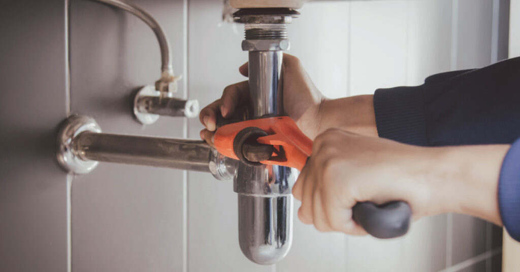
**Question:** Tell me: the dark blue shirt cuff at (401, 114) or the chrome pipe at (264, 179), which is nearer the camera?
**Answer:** The chrome pipe.

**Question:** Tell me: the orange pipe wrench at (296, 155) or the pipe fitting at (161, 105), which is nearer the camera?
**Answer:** The orange pipe wrench.

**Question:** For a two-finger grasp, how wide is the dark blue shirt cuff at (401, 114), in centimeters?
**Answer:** 8.0 cm.

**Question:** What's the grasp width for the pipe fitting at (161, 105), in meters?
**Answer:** 0.041 m.

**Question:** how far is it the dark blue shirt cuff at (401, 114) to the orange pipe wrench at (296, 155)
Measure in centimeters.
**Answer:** 29.3 cm.

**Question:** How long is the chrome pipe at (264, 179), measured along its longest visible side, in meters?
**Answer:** 0.252 m.

